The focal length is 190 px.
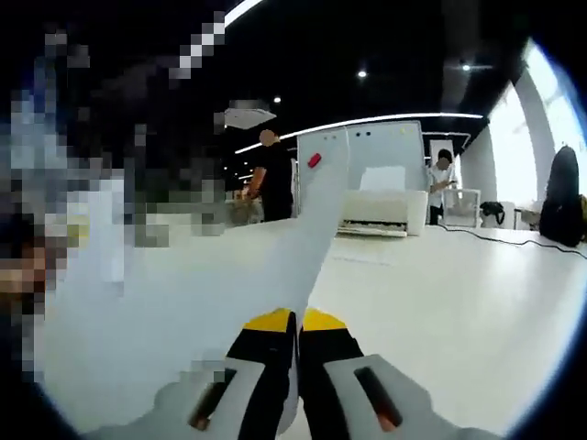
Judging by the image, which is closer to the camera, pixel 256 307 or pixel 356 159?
pixel 256 307

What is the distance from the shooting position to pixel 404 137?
3.077 ft

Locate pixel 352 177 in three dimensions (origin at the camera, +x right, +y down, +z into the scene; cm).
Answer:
(37.5, -29.2, 117.8)

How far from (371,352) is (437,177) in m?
2.80

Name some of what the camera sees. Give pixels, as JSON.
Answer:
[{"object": "white table", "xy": [459, 303]}]

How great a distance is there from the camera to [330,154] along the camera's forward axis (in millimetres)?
1240

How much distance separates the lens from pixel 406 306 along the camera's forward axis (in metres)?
0.18

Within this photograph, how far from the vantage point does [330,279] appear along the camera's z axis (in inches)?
11.29

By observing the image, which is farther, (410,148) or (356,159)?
(356,159)

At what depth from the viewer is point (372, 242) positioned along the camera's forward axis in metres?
0.51

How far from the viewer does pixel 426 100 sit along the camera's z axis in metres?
2.41

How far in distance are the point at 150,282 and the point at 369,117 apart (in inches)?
171.50

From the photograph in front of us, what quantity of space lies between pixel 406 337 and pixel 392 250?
12.33 inches

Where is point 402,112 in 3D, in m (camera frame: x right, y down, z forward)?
(2.237, -2.294, 3.059)

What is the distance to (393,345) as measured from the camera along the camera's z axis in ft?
0.41

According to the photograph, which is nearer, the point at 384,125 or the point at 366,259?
the point at 366,259

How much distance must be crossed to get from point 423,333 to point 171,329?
0.815 ft

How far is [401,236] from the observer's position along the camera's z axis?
1.688 ft
